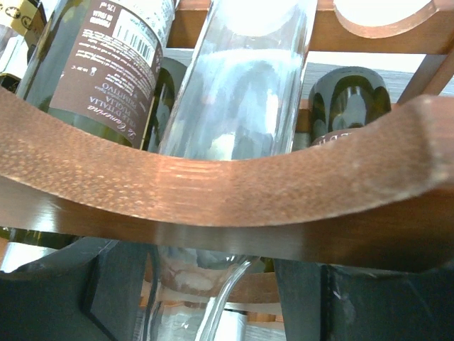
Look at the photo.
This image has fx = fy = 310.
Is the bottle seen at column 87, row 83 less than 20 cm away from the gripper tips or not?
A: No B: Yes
B
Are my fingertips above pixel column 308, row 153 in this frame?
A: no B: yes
A
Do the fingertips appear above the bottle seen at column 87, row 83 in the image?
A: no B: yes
A
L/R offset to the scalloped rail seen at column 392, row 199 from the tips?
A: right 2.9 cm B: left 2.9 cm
A
